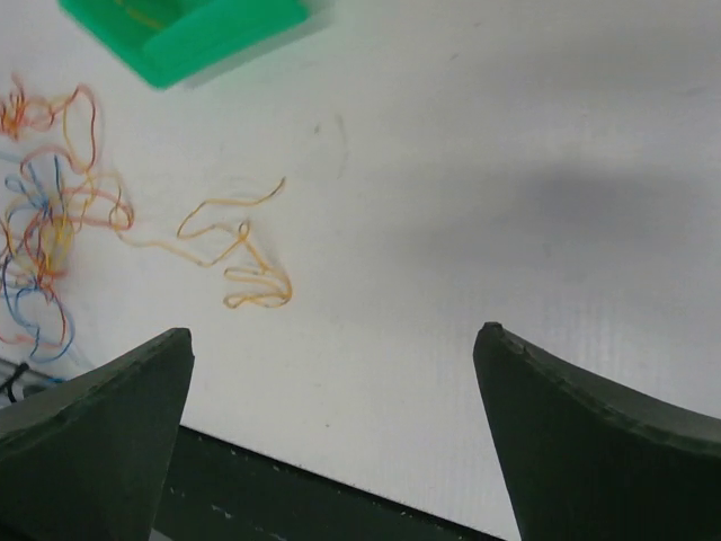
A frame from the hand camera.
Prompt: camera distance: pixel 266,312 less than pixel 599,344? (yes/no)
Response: No

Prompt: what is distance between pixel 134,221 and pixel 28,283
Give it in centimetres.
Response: Around 19.9 centimeters

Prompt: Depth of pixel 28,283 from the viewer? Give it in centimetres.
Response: Around 48.2 centimeters

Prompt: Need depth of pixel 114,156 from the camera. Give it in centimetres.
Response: Around 37.4 centimeters

